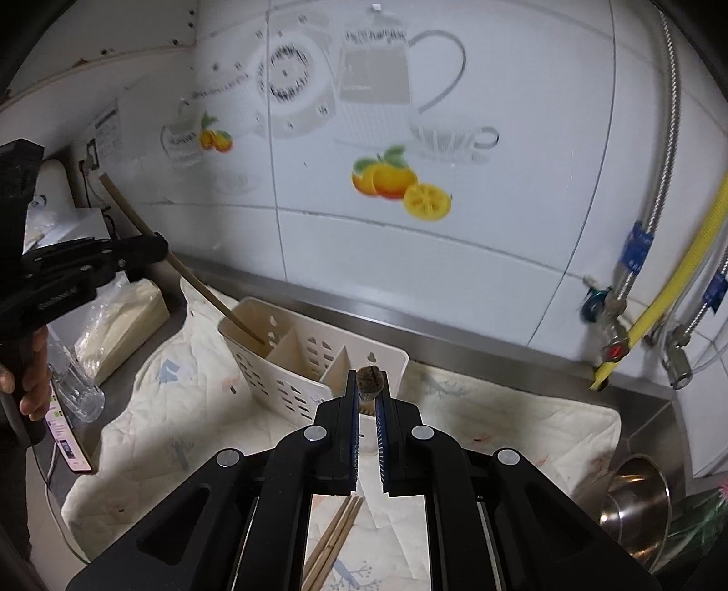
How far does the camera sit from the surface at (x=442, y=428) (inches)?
approx. 13.2 in
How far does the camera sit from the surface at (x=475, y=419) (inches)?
approx. 13.0 in
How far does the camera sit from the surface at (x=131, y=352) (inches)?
approx. 15.9 in
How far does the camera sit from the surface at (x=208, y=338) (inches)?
approx. 16.7 in
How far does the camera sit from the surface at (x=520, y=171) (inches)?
approx. 7.6 in
